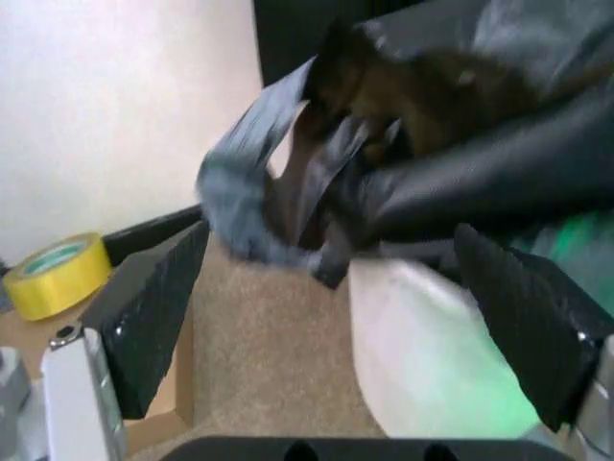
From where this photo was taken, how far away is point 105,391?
Roughly 6.7 cm.
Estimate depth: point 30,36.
The depth is 35.8 cm.
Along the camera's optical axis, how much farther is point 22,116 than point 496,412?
by 15.9 cm
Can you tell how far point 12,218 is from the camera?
Close to 46.2 cm.
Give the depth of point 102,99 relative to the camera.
That's 41.3 cm.
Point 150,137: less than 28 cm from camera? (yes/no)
No.
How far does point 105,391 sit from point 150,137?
Roughly 45.6 cm.
